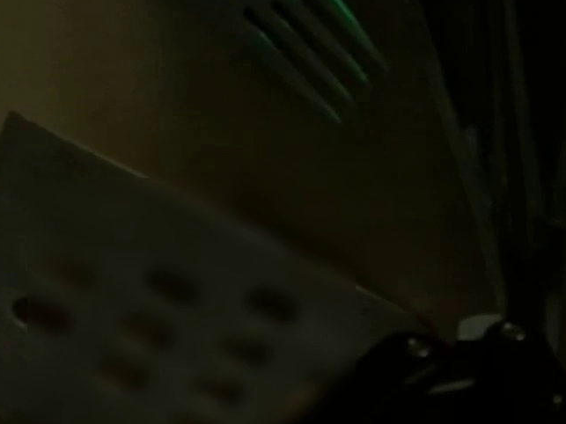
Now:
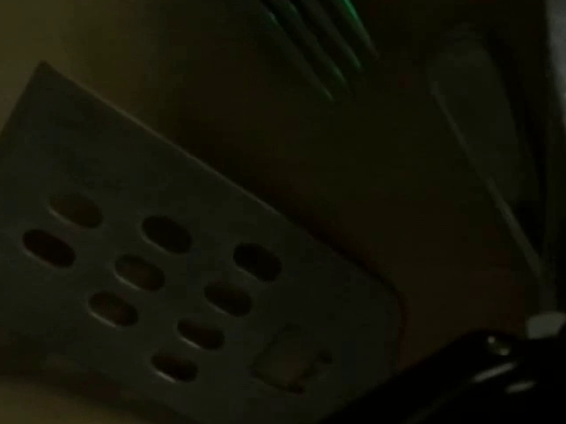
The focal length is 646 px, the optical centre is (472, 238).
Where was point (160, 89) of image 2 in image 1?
[146, 128]
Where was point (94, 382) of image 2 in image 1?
out of view
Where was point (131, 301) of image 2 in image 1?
[138, 363]
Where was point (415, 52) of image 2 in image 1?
[426, 58]
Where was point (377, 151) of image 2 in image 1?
[392, 173]
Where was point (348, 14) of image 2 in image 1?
[346, 24]
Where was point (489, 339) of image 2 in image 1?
on the gripper
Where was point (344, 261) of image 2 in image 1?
[367, 296]
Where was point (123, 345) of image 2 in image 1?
[134, 410]
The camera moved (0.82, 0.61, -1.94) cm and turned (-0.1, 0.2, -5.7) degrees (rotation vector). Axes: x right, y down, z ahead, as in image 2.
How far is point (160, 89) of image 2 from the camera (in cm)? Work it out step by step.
In image 1: (146, 128)
Lens distortion: small
Without the rotation = (146, 128) rotated by (0.1, -0.2, 5.7) degrees = (156, 95)
Shift in y = 95 - 89 = 6 px, too small to triangulate
Depth ~ 19.1 cm
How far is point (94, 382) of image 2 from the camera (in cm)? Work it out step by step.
In image 1: out of view, so can't triangulate
Depth ~ 23.2 cm
